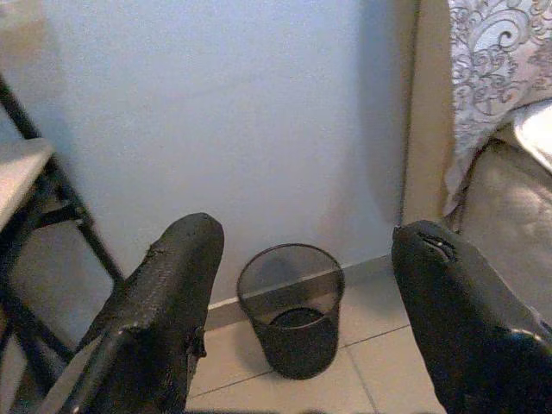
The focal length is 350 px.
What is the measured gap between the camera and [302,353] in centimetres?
81.4

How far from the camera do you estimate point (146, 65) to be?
2.022 ft

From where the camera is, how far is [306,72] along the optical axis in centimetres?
70.1

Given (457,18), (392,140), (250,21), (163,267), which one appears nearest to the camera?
(163,267)

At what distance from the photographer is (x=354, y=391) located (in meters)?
0.83

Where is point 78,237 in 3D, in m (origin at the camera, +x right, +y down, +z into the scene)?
(-0.410, 0.065, 0.714)

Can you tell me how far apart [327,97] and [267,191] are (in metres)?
0.24

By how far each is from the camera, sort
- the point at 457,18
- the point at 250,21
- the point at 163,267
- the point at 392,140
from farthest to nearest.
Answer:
the point at 392,140, the point at 250,21, the point at 457,18, the point at 163,267

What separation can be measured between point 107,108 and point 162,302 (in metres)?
0.67

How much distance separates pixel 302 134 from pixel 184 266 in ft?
2.36

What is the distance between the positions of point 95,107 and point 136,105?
7.0 centimetres

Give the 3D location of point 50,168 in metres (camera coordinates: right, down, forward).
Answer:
(-0.392, -0.064, 0.597)

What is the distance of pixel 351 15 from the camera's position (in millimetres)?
667

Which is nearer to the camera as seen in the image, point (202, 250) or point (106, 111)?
point (202, 250)

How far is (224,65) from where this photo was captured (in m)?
0.66

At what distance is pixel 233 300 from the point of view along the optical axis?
0.95 metres

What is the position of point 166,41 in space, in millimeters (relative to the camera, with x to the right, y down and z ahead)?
(-195, -285, 606)

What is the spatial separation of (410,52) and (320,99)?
0.21m

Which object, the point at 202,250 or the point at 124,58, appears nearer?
the point at 202,250

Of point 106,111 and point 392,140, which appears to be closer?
point 106,111

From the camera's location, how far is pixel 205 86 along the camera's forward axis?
0.67 m

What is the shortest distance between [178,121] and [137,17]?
0.608ft

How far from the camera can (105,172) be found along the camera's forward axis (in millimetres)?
689
